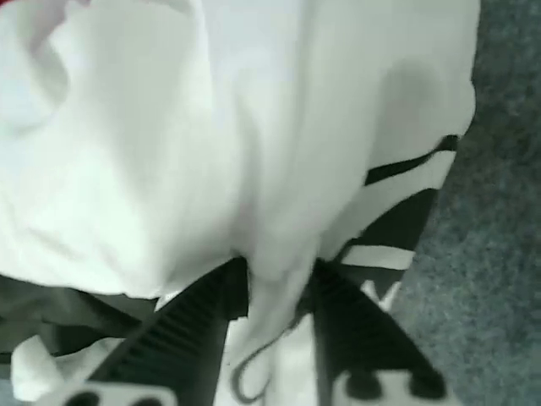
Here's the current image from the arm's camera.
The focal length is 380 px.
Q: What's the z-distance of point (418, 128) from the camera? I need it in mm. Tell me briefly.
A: The z-distance from the camera to point (418, 128) is 103 mm.
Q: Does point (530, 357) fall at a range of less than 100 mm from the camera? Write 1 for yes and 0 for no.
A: 0
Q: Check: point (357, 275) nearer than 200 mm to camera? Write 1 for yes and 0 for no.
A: 1
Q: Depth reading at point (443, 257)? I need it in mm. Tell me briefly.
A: The z-distance from the camera to point (443, 257) is 164 mm.
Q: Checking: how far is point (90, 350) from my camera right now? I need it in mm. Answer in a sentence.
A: The estimated depth of point (90, 350) from the camera is 150 mm.
